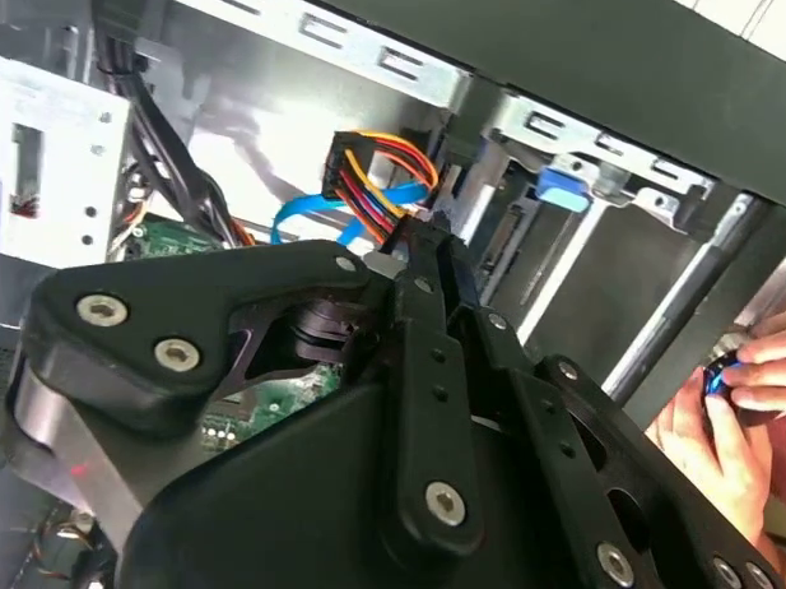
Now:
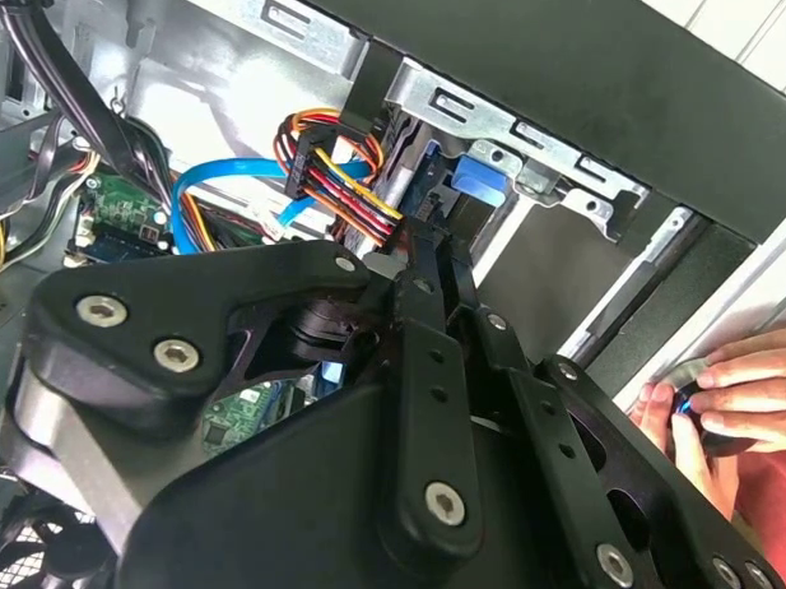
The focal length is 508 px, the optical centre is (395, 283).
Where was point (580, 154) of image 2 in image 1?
[655, 157]
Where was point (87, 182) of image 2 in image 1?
[134, 232]
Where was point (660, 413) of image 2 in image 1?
[694, 393]
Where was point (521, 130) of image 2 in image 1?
[605, 141]
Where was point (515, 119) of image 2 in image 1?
[599, 131]
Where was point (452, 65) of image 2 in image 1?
[548, 90]
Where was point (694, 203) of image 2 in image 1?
[758, 189]
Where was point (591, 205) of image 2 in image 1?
[659, 201]
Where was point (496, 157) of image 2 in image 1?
[575, 167]
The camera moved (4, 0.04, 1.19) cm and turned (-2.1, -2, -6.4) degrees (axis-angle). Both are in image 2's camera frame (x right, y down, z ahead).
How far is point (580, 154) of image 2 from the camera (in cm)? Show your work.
Match in image 1: (655, 157)
Lens distortion: small
With the camera's turn undone = (655, 157) rotated by (2.1, 2, 6.4) degrees = (694, 166)
Shift in x = 694 - 580 = 114 px
Pixels from centre = 694 - 395 = 299 px
Depth = (focal length × move right - pixels from centre × move ahead) / shift = (508 × 4 - 299 × 1.19) / 114 = (2032 - 355.81) / 114 = 1676.19 / 114 = 14.7 cm
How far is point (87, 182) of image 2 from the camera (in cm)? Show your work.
Match in image 1: (134, 232)
Lens distortion: small
With the camera's turn undone = (134, 232) rotated by (2.1, 2, 6.4) degrees = (163, 187)
Shift in x = 163 - 87 = 76 px
Pixels from centre = 163 - 395 = -232 px
Depth = (focal length × move right - pixels from centre × move ahead) / shift = (508 × 4 - (-232) × 1.19) / 76 = (2032 - (-276.08)) / 76 = 2308.08 / 76 = 30.4 cm
